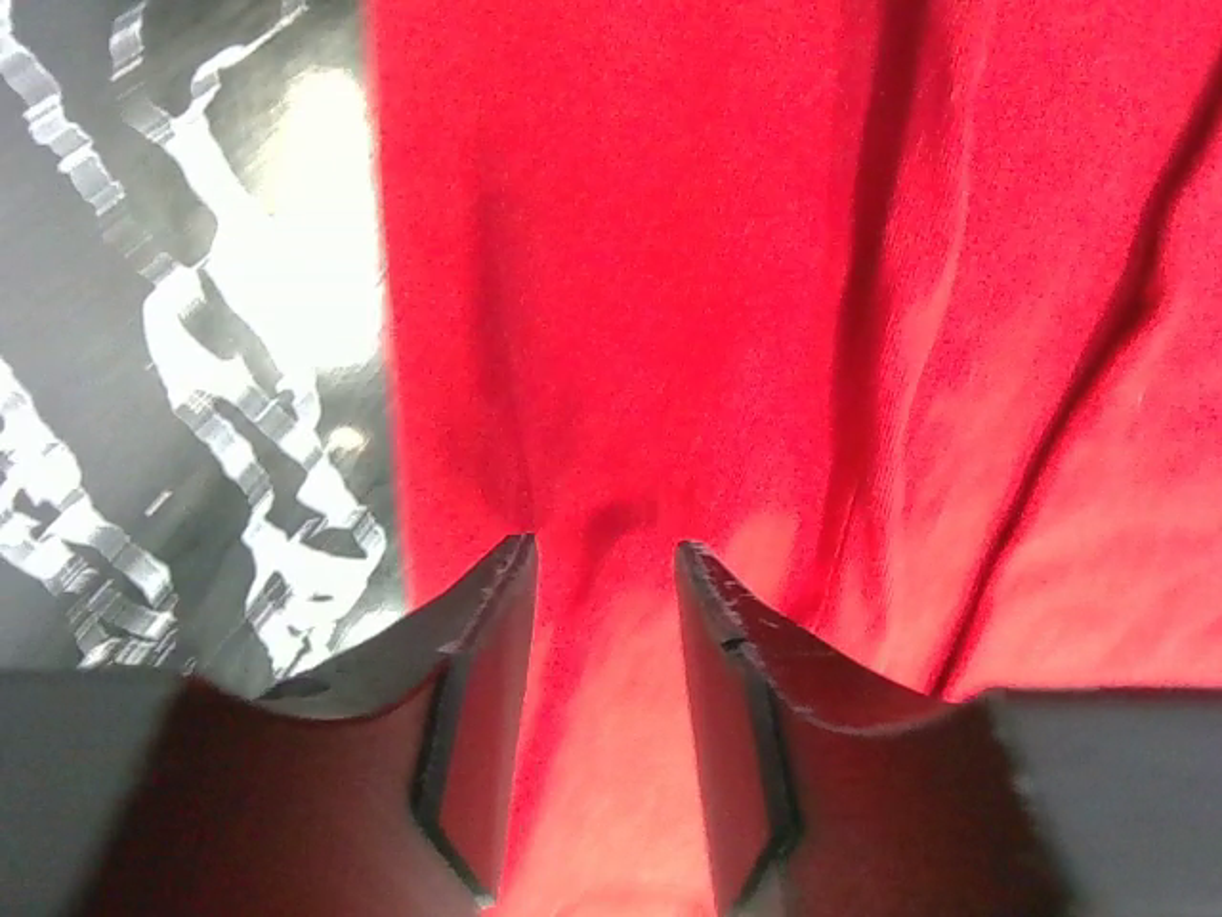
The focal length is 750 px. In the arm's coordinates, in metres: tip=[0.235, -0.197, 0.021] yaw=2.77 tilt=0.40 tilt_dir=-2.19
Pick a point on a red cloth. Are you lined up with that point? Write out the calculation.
Red cloth: at (825, 291)
Going straight down, the gripper lands at: (599, 531)
Error right in the image ≈ 0.042 m
Error up in the image ≈ 0.051 m
Image right, in the arm's axes = (cos(yaw), sin(yaw)) = (cos(2.77), sin(2.77)) = (-0.932, 0.363)
Image up, in the arm's axes = (-sin(yaw), cos(yaw)) = (-0.363, -0.932)
Move = error right * image right + error up * image up = 0.042 * (-0.932, 0.363) + 0.051 * (-0.363, -0.932) = (-0.058, -0.032) m
New position = tip + move = (0.235, -0.197) + (-0.058, -0.032) = (0.177, -0.229) m
Length of the move = sqrt((-0.058)^2 + (-0.032)^2) = 0.066 m
Lined up (within 0.02 m)? 0.066 >= 0.02, so no
